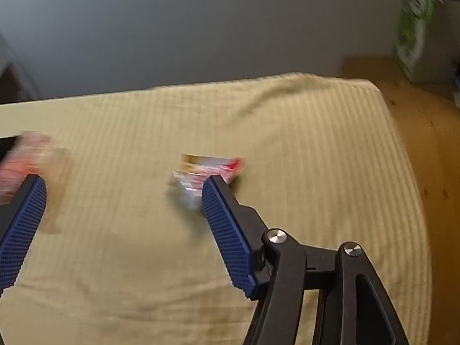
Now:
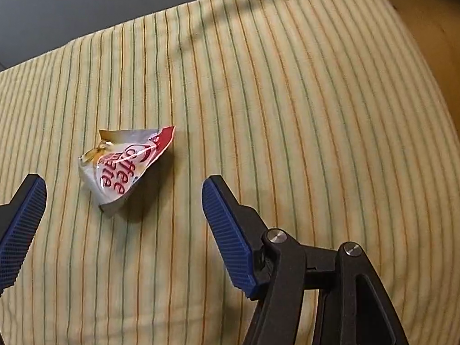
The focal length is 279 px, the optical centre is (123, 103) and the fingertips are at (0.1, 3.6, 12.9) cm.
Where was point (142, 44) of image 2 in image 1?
[216, 102]
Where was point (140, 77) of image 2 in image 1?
[215, 124]
